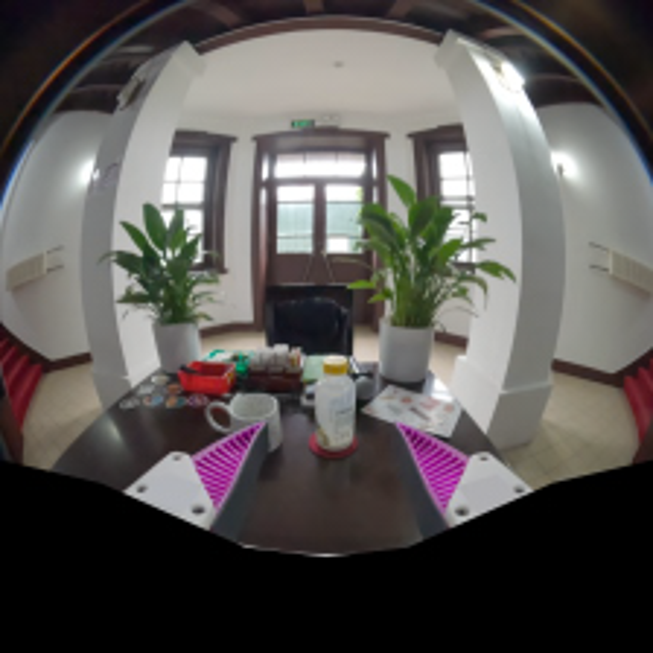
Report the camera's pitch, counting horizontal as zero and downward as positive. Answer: 15 deg
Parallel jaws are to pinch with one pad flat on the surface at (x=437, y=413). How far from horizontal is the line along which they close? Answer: 88 deg
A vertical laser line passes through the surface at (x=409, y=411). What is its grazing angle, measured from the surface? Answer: 90 deg
